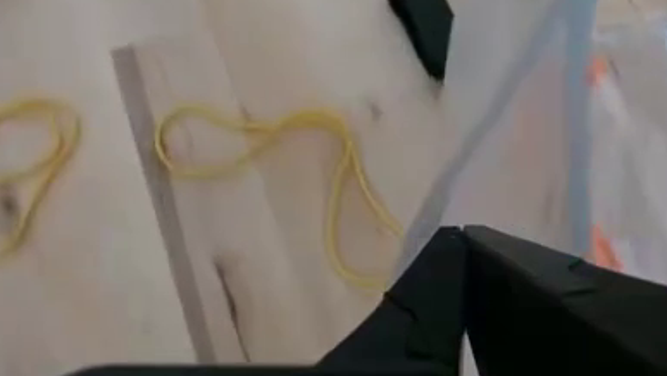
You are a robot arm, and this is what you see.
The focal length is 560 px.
Question: Taking 0.2 m as the threshold, is the spot at (236, 181) beyond it from the camera?
a: Yes
b: No
Answer: a: Yes

Question: Taking 0.43 m as the threshold, is the spot at (292, 76) beyond it from the camera?
a: Yes
b: No
Answer: b: No

Question: Taking 0.6 m as the threshold, is the spot at (433, 156) beyond it from the camera?
a: Yes
b: No
Answer: b: No

Question: Taking 0.16 m as the threshold, is the spot at (273, 21) beyond it from the camera?
a: No
b: Yes
Answer: b: Yes

